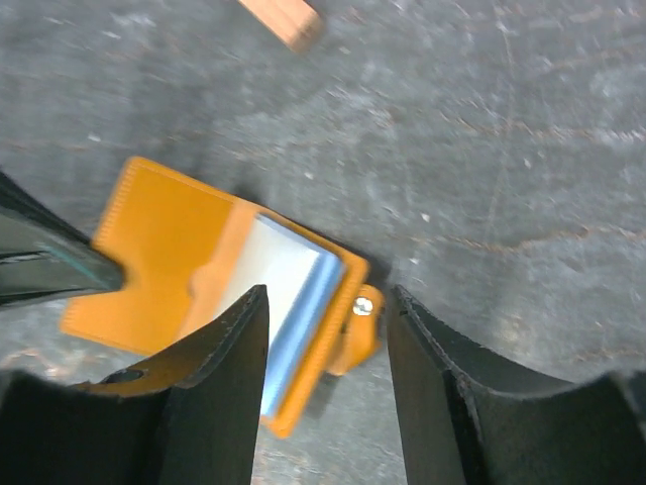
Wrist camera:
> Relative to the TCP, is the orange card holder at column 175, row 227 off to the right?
No.
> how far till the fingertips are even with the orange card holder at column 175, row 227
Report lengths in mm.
69
